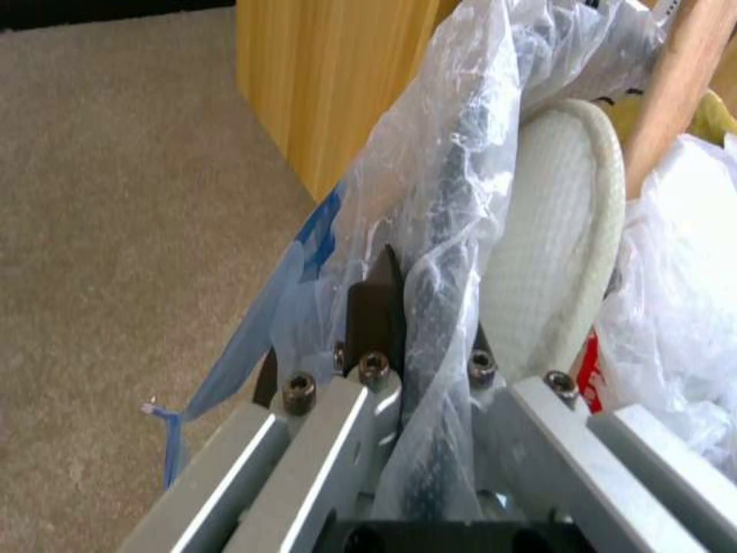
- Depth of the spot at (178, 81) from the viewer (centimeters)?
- It's about 69 centimeters away.
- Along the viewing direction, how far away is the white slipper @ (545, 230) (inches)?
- I'd say 6 inches.
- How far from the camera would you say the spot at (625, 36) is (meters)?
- Close to 0.15 meters.
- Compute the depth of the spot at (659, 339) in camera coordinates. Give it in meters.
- 0.15 meters or so.
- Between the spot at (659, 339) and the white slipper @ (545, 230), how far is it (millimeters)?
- ~61 millimeters
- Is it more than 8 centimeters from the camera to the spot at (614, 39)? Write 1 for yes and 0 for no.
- 1
